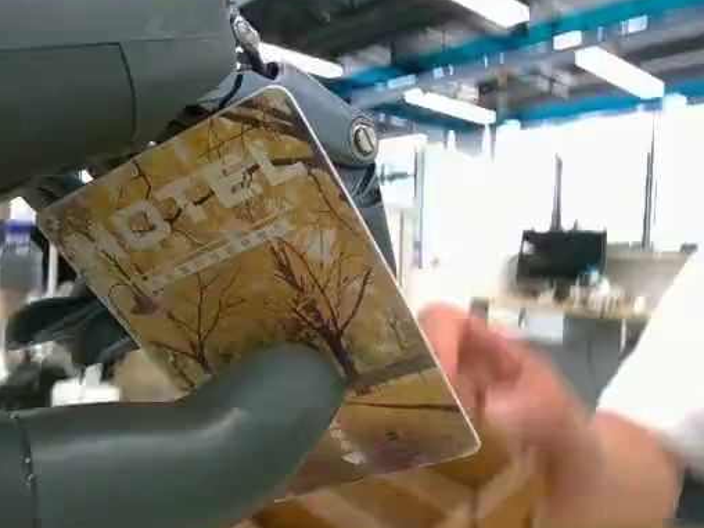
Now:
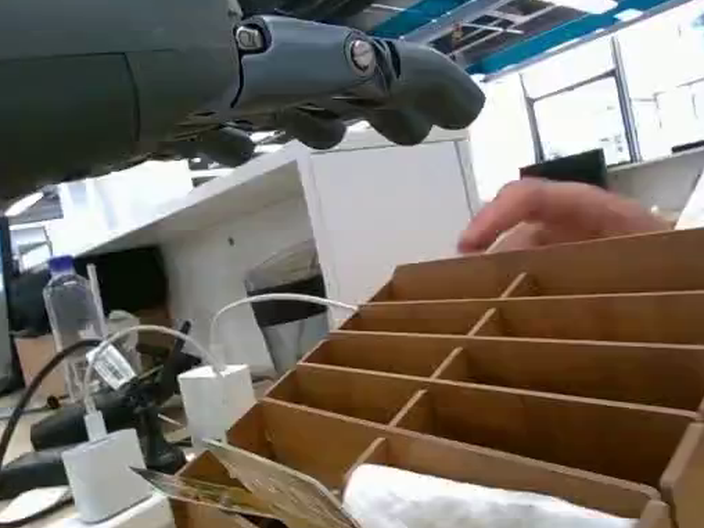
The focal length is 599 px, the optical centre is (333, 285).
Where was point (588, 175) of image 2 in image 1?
[589, 256]
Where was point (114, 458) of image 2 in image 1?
out of view
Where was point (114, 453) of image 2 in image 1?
out of view
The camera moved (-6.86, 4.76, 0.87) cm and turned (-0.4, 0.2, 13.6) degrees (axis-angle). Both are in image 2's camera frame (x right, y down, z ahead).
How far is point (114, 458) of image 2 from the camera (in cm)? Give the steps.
Same point in image 1: out of view, so can't triangulate
Estimated depth ~ 35.4 cm
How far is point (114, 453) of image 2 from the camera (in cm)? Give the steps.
Same point in image 1: out of view, so can't triangulate
Estimated depth ~ 35.5 cm
